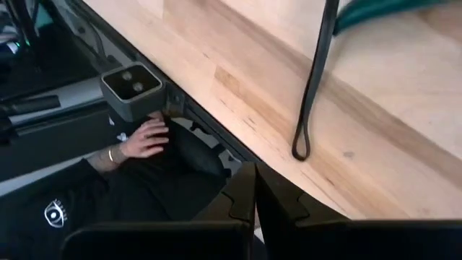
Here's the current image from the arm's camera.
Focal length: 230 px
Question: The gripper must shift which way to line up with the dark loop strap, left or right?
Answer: Right.

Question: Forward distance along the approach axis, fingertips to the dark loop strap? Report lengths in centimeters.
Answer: Roughly 3.5 cm.

